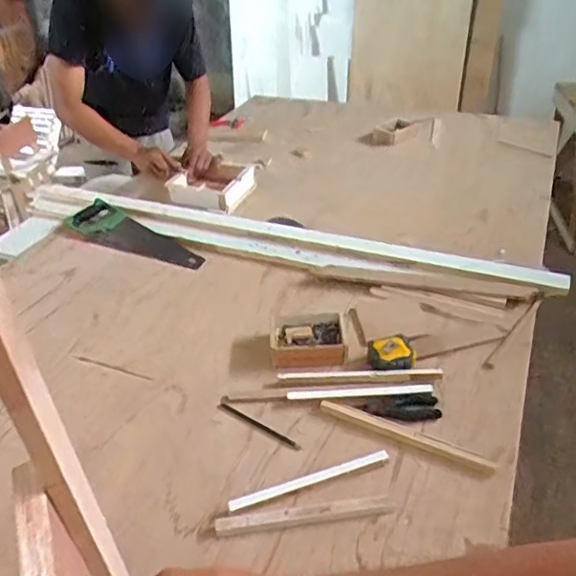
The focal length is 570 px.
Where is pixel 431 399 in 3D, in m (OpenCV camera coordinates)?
(0.241, 0.188, 0.968)

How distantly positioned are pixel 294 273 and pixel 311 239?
105 millimetres

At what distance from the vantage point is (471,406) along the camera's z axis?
3.143ft

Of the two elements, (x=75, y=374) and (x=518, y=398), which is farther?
(x=75, y=374)

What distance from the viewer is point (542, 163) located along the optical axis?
195.0 centimetres

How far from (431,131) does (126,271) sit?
110.4 centimetres

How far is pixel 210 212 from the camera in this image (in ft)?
4.965

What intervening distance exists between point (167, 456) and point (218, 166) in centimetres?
99.2

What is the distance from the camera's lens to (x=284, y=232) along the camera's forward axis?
139.1cm

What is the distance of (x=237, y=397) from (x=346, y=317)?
0.263 meters

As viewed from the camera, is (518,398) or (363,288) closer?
(518,398)

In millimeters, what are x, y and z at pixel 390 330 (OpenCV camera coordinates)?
(204, 84, 1140)

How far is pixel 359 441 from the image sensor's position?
0.906 metres

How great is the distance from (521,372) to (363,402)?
0.291 m

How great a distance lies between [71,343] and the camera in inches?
46.68

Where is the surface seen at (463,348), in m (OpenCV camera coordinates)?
(0.332, 0.115, 1.086)

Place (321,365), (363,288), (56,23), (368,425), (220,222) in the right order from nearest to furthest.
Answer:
(368,425)
(321,365)
(363,288)
(220,222)
(56,23)

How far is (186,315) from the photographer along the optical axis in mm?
1222

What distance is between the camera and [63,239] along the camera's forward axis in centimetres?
150.5

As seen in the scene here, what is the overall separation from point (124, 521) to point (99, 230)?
882mm

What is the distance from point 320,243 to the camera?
134.8cm

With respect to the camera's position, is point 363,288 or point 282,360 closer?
point 282,360

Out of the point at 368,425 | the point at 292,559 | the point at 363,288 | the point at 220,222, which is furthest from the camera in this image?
the point at 220,222
